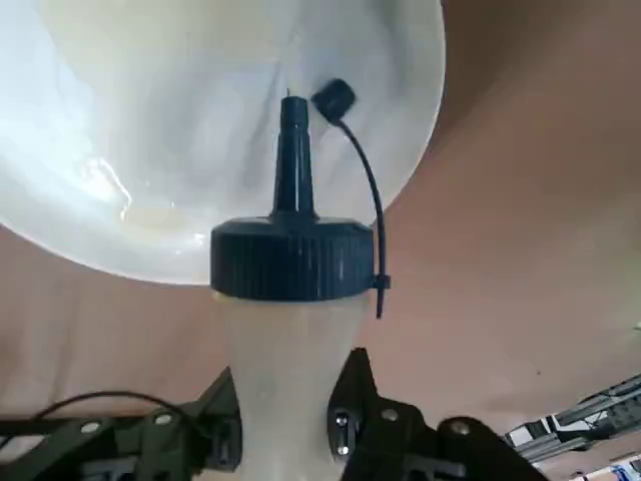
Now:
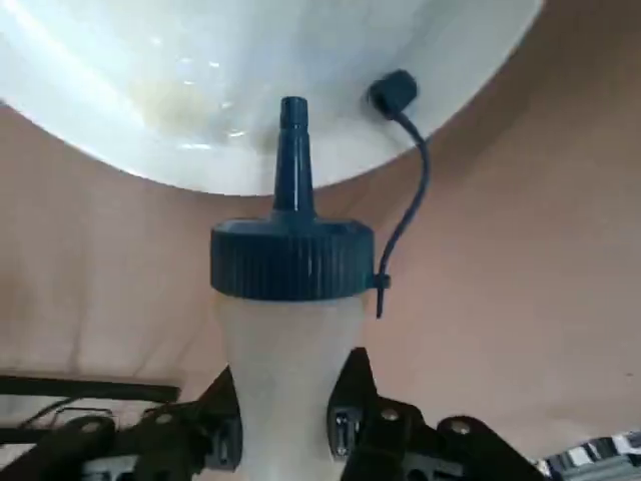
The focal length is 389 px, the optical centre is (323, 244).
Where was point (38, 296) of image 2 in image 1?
[26, 352]
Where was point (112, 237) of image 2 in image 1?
[97, 305]
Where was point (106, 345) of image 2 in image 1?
[85, 385]
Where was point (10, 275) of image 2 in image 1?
[2, 338]
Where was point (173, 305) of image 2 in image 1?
[148, 350]
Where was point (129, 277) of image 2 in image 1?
[110, 332]
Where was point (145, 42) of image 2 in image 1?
[133, 181]
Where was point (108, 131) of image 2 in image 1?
[103, 243]
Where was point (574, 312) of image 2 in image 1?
[485, 330]
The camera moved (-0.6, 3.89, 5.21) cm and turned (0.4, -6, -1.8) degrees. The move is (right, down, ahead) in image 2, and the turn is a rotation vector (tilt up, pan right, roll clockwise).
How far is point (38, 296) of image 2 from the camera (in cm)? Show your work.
In image 1: (26, 352)
Lens distortion: small
With the camera's turn undone = (26, 352) rotated by (-0.4, 6, 1.8) degrees = (82, 339)
Shift in x = 82 - 38 = 44 px
Pixels from centre = 82 - 323 = -241 px
Depth = (focal length · move right - pixels from centre · move ahead) / shift = (389 · (-0.6) - (-241) · 5.21) / 44 = (-233.4 - (-1255.61)) / 44 = 1022.21 / 44 = 23.2 cm
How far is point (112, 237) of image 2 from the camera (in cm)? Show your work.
In image 1: (97, 305)
Lens distortion: small
With the camera's turn undone = (97, 305) rotated by (-0.4, 6, 1.8) degrees = (147, 298)
Shift in y = 298 - 237 = 61 px
Pixels from centre = 298 - 244 = 54 px
Depth = (focal length · move down - pixels from centre · move ahead) / shift = (389 · 3.89 - 54 · 5.21) / 61 = (1513.21 - 281.34) / 61 = 1231.87 / 61 = 20.2 cm
